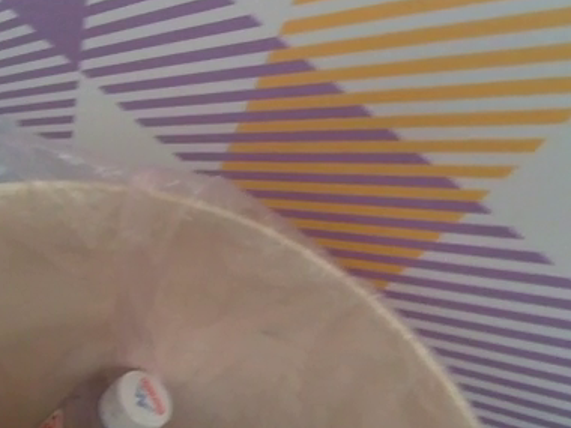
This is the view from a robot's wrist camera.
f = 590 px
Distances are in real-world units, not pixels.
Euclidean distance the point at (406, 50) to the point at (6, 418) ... 9.8 inches
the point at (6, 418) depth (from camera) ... 11.0 inches
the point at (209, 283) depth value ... 8.8 inches
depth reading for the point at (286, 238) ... 8.2 inches
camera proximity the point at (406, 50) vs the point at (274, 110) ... The point at (406, 50)
